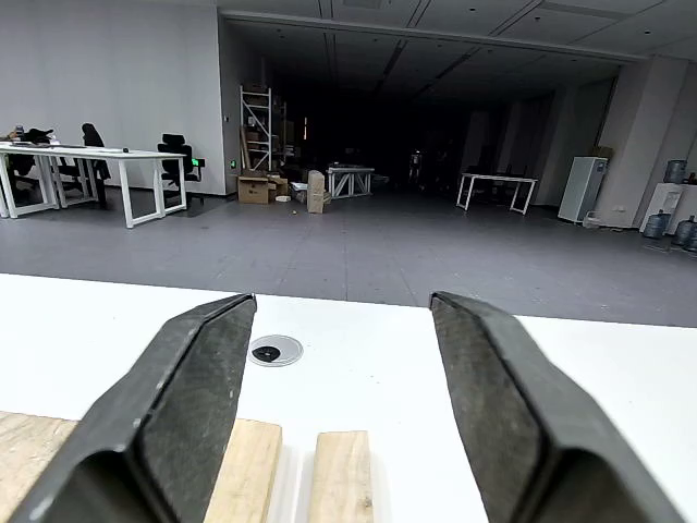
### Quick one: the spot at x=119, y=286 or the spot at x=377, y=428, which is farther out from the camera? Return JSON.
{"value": "spot at x=119, y=286"}

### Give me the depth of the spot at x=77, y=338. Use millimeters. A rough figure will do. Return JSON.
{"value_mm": 340}

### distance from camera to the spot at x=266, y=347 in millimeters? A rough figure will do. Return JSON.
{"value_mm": 354}

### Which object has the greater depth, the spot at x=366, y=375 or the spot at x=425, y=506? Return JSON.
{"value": "spot at x=366, y=375"}

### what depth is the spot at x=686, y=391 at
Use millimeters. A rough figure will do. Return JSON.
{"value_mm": 338}

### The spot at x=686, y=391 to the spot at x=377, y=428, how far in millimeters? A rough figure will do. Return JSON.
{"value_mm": 339}

